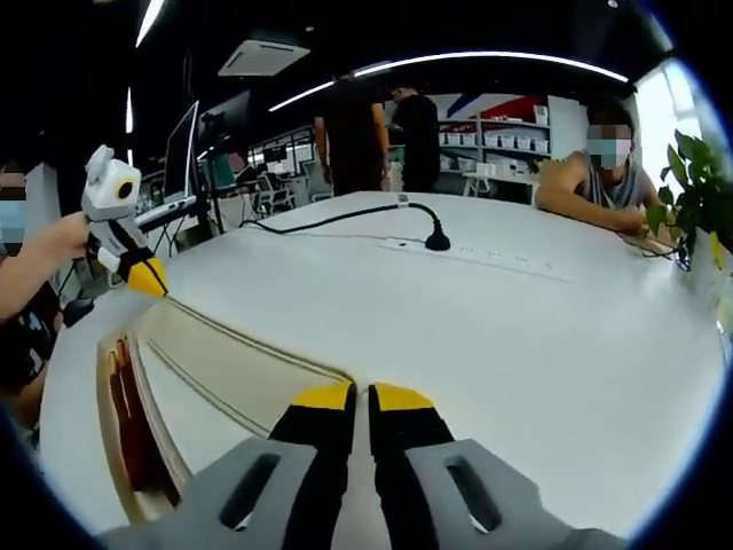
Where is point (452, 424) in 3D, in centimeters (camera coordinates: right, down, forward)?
(4.9, 8.2, 10.8)

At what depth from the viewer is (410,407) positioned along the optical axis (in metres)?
0.08

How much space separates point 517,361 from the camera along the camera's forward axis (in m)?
0.14

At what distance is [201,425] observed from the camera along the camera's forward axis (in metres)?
0.11

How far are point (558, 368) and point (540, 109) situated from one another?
4.89 meters

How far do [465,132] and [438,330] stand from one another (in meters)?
4.97

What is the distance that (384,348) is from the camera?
17.1cm

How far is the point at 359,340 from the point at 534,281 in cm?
21.3

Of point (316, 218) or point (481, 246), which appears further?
point (316, 218)

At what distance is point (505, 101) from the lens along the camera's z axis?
3.04 m

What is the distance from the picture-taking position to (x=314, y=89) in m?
3.55

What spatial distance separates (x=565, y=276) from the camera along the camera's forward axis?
23.0 cm

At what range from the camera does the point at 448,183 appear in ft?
14.45

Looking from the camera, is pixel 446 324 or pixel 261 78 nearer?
pixel 446 324

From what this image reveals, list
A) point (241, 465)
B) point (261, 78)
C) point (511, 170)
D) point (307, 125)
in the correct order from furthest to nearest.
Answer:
point (307, 125), point (261, 78), point (511, 170), point (241, 465)

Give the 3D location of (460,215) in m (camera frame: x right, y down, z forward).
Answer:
(0.223, -0.134, 0.509)

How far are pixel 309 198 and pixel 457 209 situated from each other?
2.52 metres
